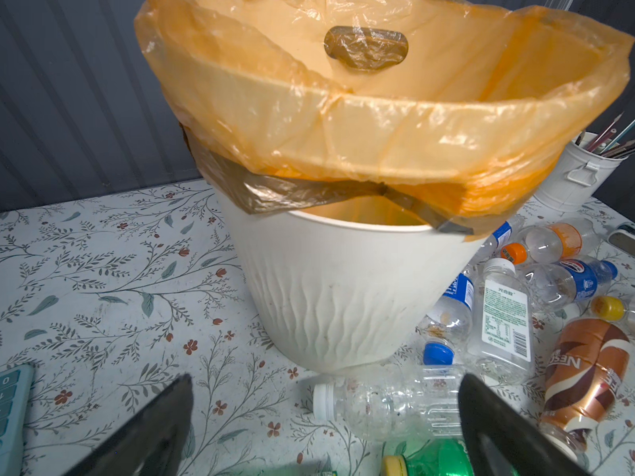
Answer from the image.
**How far off is point (151, 345) from point (565, 242)? Use cm.**
58.8

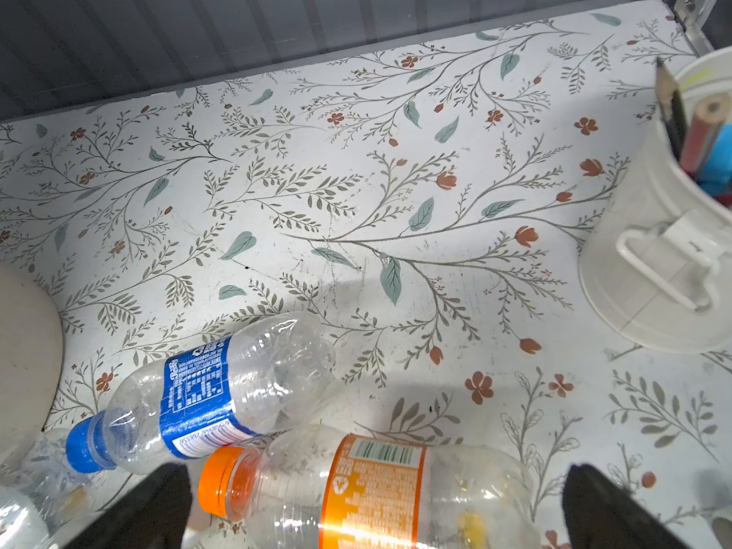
**How far off is the orange-labelled bottle seen at (370, 518) from point (239, 314)? Use cm.**
17.2

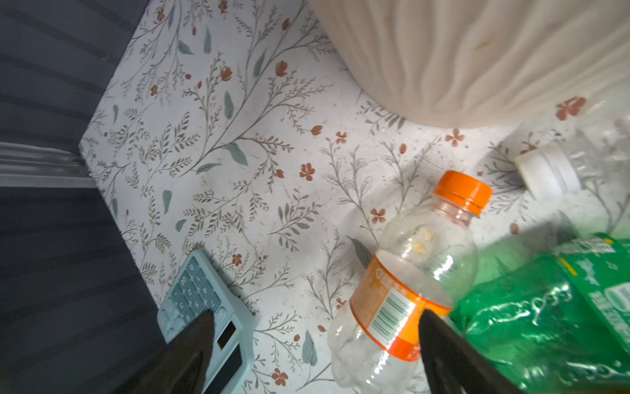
**How far off is point (163, 66) from the orange-capped bottle seen at (409, 273)? Use cm.**
37.1

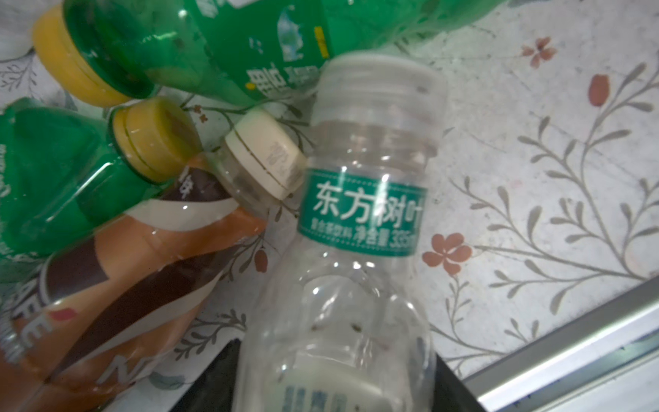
**How far off is point (501, 267) from point (201, 101)? Use cm.**
15.3

